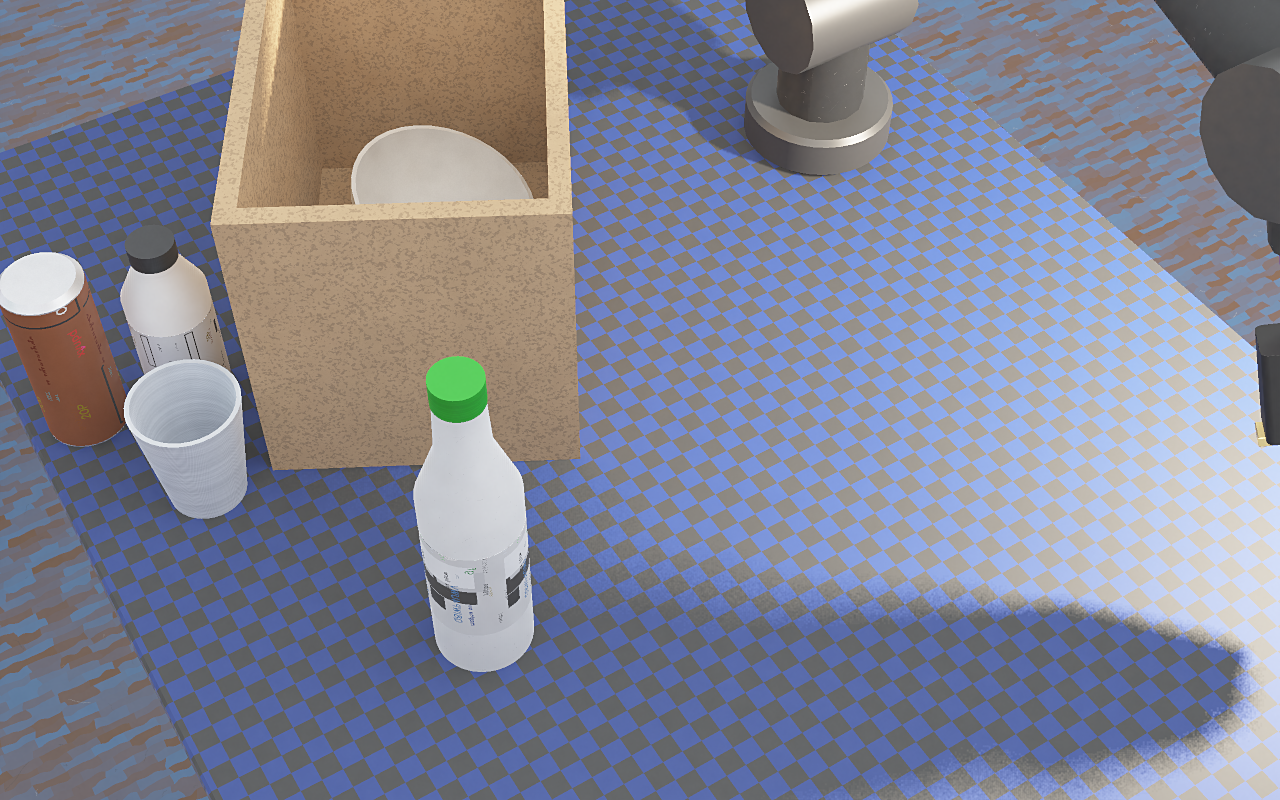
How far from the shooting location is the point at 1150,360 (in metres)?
1.179

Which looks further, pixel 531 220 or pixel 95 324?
pixel 95 324

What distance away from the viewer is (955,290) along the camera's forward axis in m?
1.221

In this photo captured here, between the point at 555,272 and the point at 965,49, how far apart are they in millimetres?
1864

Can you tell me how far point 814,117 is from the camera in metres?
1.282

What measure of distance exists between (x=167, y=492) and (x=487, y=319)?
0.240m

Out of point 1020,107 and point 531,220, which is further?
point 1020,107

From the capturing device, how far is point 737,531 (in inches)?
42.64

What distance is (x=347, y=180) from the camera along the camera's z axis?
1.287 metres

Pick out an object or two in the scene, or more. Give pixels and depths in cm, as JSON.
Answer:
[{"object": "can", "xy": [63, 348], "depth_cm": 104.9}, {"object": "cup", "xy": [188, 416], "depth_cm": 108.6}]

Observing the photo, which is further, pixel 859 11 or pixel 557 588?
pixel 859 11

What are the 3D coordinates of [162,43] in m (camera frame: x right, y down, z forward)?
(-0.752, -0.562, 2.695)

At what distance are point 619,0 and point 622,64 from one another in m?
0.085

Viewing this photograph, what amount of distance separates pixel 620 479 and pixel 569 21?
0.481 metres

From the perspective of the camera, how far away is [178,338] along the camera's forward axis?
42.42 inches

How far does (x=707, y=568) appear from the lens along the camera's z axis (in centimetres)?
106.5

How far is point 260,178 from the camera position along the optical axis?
1032 mm

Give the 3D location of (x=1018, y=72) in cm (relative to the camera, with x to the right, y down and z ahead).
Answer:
(58.9, -51.0, 266.2)
